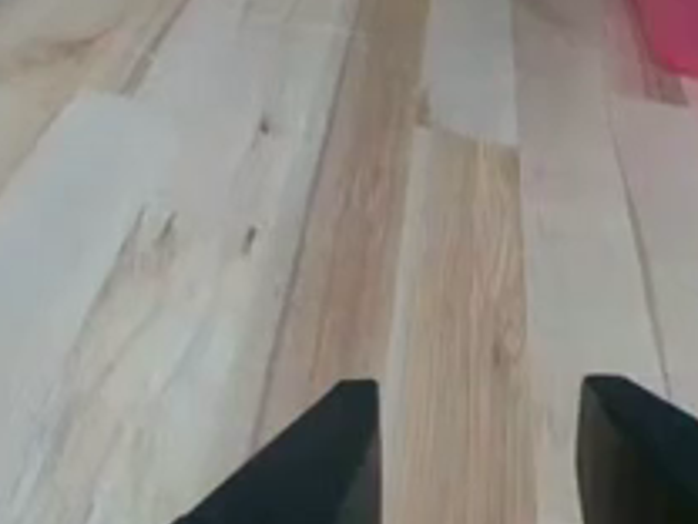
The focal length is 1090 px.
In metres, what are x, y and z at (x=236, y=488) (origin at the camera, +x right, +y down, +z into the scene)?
(-0.008, 0.016, 0.080)

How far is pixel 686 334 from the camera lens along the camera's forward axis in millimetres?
373

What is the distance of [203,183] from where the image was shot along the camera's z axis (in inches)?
15.71

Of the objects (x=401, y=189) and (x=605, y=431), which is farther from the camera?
(x=401, y=189)

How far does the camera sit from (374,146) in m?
0.444

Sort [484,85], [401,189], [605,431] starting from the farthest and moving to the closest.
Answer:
1. [484,85]
2. [401,189]
3. [605,431]

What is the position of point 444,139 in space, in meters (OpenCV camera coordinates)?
(0.041, -0.052, 0.461)

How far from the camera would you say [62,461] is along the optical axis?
0.278m

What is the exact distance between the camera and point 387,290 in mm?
363

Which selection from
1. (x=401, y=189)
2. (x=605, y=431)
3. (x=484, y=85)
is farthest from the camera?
(x=484, y=85)

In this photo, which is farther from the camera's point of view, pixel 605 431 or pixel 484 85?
pixel 484 85

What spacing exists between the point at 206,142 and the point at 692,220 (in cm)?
19.9

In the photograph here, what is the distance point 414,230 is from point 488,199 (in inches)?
1.73

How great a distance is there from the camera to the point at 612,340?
0.362 m

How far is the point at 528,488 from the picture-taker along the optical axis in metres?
0.300

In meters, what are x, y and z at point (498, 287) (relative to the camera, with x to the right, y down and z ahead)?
(0.052, 0.009, 0.376)

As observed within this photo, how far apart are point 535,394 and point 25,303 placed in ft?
0.511

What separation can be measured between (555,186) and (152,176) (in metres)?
0.163

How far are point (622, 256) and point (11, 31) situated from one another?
274 millimetres

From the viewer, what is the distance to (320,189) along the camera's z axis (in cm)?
40.9

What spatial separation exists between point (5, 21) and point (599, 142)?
0.877 ft

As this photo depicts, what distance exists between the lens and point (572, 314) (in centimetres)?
37.0
